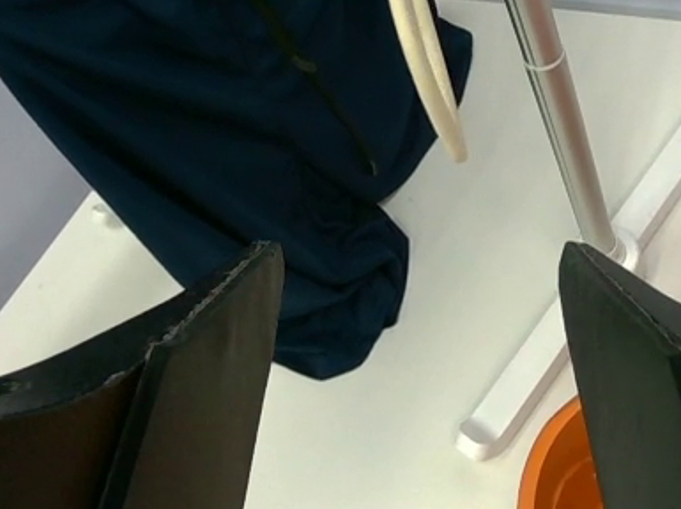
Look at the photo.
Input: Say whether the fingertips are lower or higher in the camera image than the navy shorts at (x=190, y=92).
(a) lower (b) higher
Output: a
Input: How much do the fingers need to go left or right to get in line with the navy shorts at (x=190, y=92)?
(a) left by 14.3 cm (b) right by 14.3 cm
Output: a
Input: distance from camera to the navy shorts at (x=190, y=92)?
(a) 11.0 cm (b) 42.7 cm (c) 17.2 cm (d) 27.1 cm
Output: b
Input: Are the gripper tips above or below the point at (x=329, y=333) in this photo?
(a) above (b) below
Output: a
